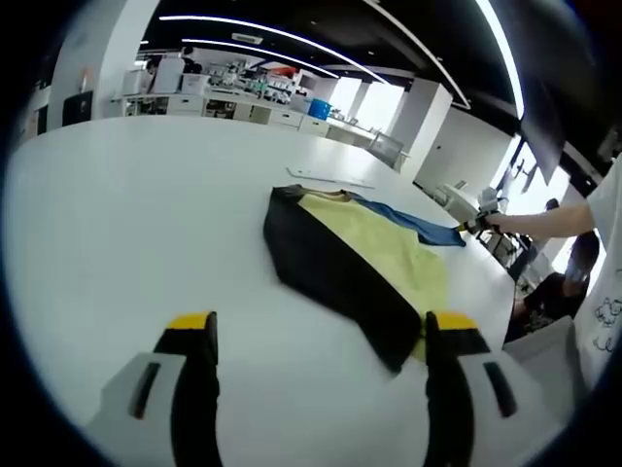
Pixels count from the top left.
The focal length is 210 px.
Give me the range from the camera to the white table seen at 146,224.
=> The white table seen at 146,224 is at a depth of 199 millimetres.
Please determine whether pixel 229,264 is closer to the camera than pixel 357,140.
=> yes
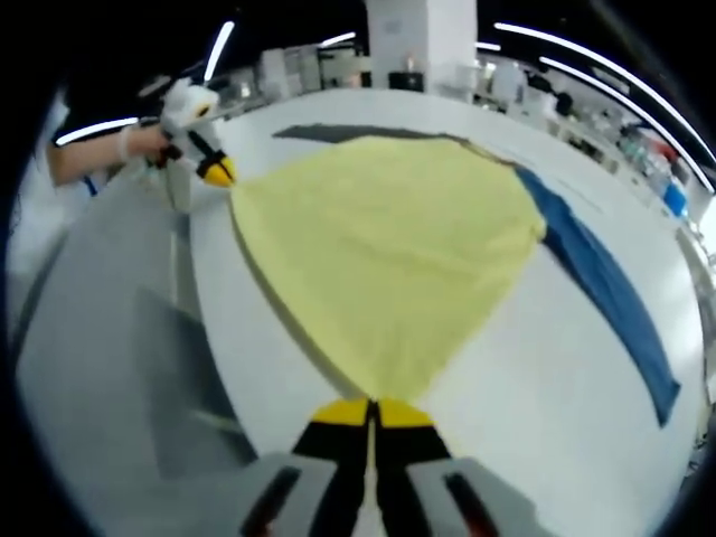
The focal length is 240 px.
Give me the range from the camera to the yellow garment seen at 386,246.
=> The yellow garment seen at 386,246 is at a depth of 203 millimetres.
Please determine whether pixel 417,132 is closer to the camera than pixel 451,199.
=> no
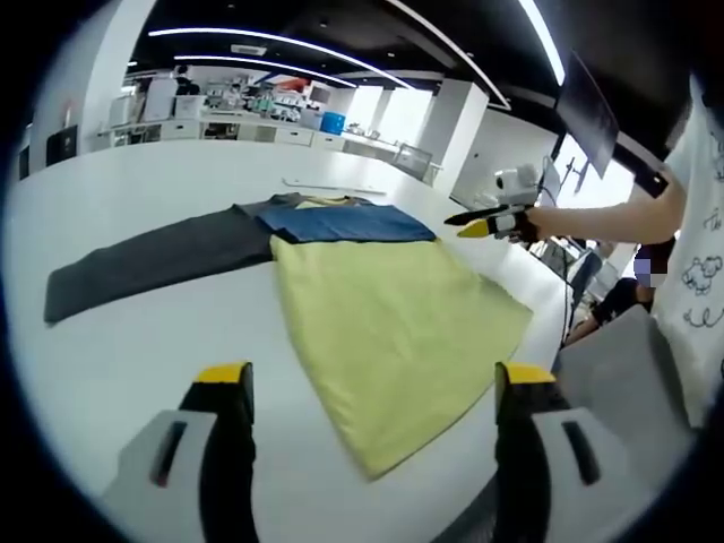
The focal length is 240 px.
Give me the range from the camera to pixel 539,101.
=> Pixel 539,101 is at a depth of 2734 millimetres.
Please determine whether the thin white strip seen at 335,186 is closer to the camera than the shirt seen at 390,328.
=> no
